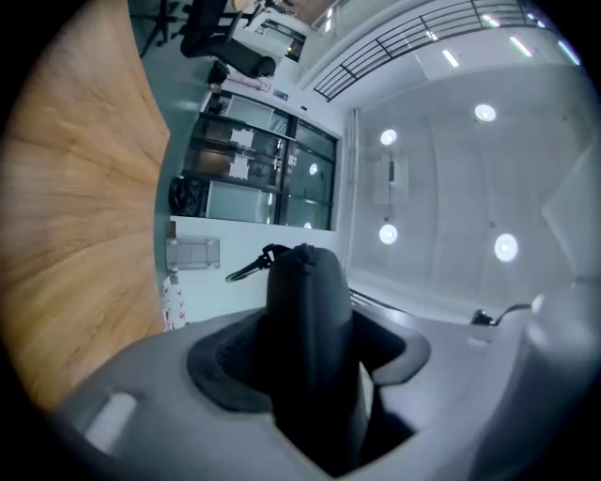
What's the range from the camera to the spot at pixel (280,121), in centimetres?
approximately 333.2 centimetres
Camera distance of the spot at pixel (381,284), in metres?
approximately 3.714 metres
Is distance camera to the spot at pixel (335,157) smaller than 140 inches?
no
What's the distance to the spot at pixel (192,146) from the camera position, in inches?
approximately 91.1 inches
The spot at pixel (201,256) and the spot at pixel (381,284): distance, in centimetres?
approximately 453.3 centimetres
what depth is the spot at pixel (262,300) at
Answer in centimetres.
approximately 326.5 centimetres
